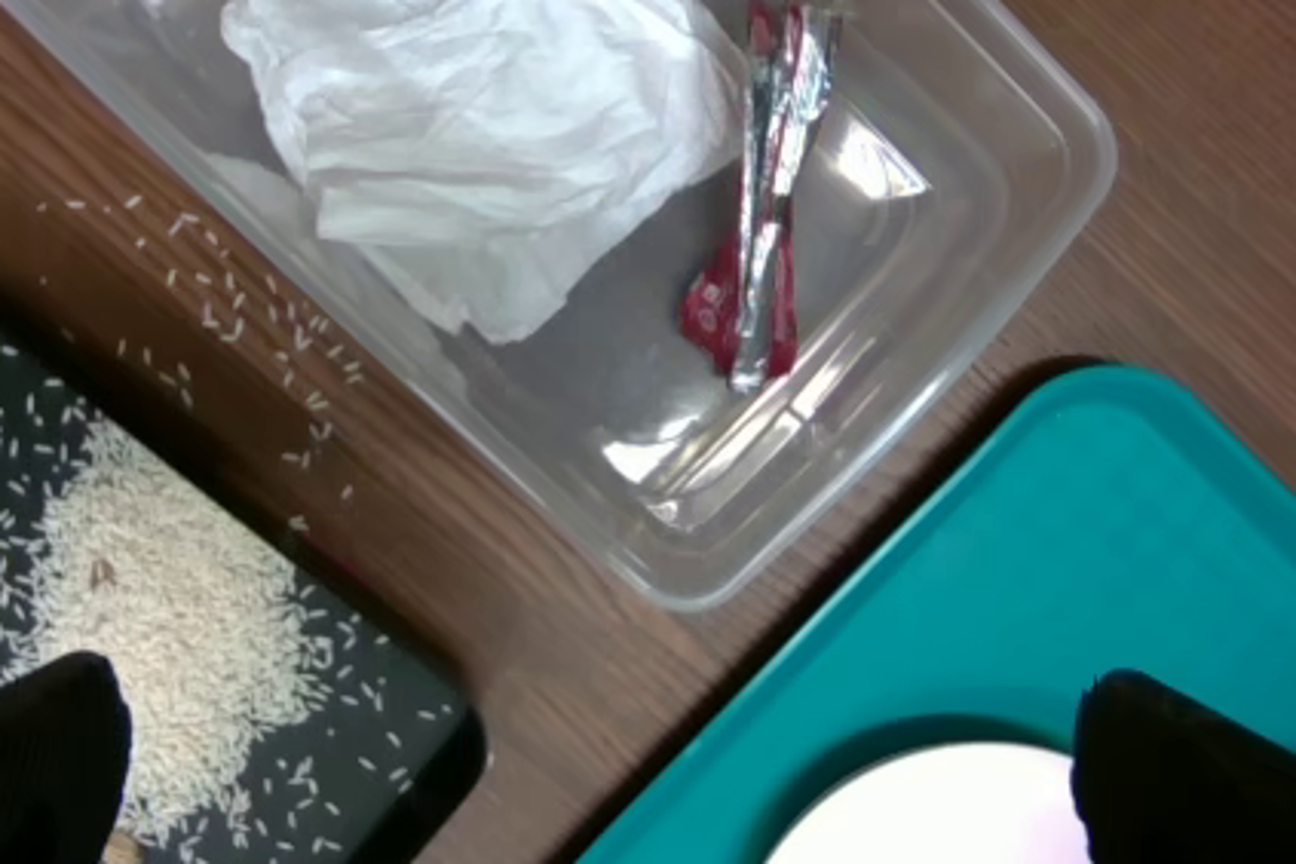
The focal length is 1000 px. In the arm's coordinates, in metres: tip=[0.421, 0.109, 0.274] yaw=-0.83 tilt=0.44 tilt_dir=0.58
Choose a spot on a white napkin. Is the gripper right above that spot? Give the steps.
White napkin: at (497, 81)
Going straight down, the gripper lands at: (553, 432)
Gap right in the image ≈ -0.019 m
Gap up in the image ≈ 0.119 m
Image right, in the arm's axes = (cos(yaw), sin(yaw)) = (cos(-0.83), sin(-0.83)) = (0.675, -0.738)
Image up, in the arm's axes = (-sin(yaw), cos(yaw)) = (0.738, 0.675)
Move = gap right × image right + gap up × image up = -0.019 × (0.675, -0.738) + 0.119 × (0.738, 0.675) = (0.075, 0.094) m
Goal = tip + move = (0.421, 0.109) + (0.075, 0.094) = (0.496, 0.203) m
Length of the move = √(0.075² + 0.094²) = 0.120 m
Lined up (within 0.02 m)? 0.120 ≥ 0.02, so no
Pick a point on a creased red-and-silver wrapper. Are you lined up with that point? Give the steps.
Creased red-and-silver wrapper: at (736, 320)
Going straight down, the gripper lands at: (553, 432)
Gap right in the image ≈ 0.060 m
Gap up in the image ≈ 0.042 m
Image right, in the arm's axes = (cos(yaw), sin(yaw)) = (cos(-0.83), sin(-0.83)) = (0.675, -0.738)
Image up, in the arm's axes = (-sin(yaw), cos(yaw)) = (0.738, 0.675)
Move = gap right × image right + gap up × image up = 0.060 × (0.675, -0.738) + 0.042 × (0.738, 0.675) = (0.071, -0.016) m
Goal = tip + move = (0.421, 0.109) + (0.071, -0.016) = (0.492, 0.093) m
Length of the move = √(0.071² + (-0.016)²) = 0.073 m
Lined up (within 0.02 m)? 0.073 ≥ 0.02, so no
